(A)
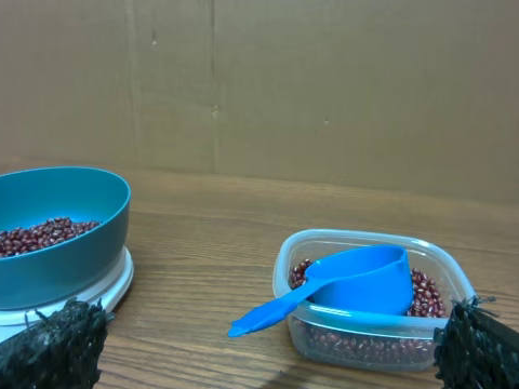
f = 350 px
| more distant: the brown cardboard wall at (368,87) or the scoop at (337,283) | the brown cardboard wall |
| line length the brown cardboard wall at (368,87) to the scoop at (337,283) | 15 inches |
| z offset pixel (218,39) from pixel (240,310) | 8 inches |
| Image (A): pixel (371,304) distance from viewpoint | 10 inches |
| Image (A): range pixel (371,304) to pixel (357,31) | 17 inches |
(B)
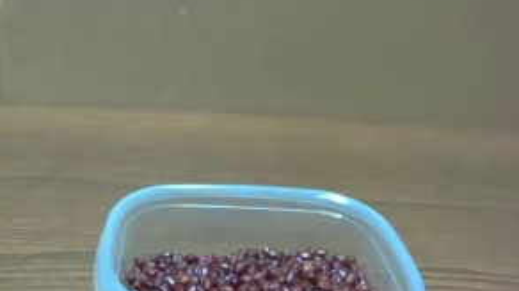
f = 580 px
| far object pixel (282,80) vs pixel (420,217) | pixel (282,80) |
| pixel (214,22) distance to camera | 23 inches |
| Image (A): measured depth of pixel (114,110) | 25 inches |
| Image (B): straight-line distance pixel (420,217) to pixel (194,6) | 12 inches |
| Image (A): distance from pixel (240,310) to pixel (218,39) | 16 inches |
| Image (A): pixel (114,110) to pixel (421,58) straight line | 20 inches |
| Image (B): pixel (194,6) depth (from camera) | 23 inches |
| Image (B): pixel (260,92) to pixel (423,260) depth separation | 8 inches |
